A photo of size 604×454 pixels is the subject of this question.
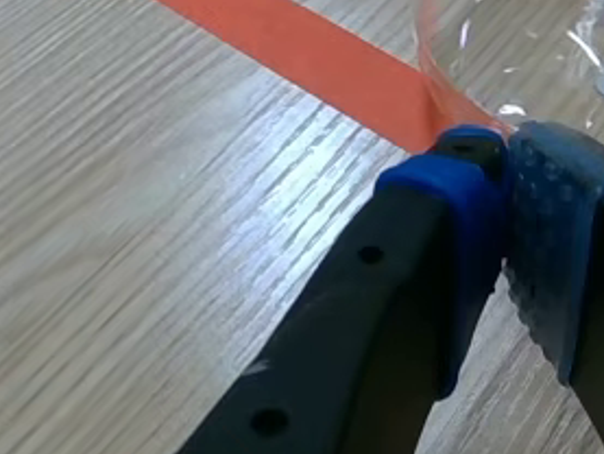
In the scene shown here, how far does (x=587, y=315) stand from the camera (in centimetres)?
12.6

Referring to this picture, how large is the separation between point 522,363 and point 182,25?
0.377 ft

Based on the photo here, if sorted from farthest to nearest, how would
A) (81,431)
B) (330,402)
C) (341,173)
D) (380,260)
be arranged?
(341,173), (81,431), (380,260), (330,402)

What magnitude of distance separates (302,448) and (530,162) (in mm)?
72

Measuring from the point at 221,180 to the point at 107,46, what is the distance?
0.050 m

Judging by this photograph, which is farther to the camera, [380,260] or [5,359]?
[5,359]

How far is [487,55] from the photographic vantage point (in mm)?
194

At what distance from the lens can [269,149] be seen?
0.189 metres

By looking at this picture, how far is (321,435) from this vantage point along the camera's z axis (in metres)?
0.084

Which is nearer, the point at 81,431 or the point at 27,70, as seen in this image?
the point at 81,431

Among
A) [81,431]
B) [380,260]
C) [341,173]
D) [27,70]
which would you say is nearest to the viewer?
[380,260]

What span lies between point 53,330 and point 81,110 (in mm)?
53

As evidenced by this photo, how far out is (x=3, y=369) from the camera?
0.561 ft

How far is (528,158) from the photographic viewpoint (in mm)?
136

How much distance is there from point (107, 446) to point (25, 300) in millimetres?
35

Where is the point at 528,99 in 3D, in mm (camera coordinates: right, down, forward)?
(51, -28, 186)

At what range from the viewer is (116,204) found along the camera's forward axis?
186mm

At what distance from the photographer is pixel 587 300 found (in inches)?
4.90

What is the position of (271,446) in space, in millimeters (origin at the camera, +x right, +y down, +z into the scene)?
(-2, 20, 83)

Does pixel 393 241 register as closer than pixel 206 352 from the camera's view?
Yes

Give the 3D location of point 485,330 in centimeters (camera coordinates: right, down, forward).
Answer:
(3.4, 1.9, 16.0)

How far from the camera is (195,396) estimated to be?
0.163 metres

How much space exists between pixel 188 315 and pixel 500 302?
0.195 ft
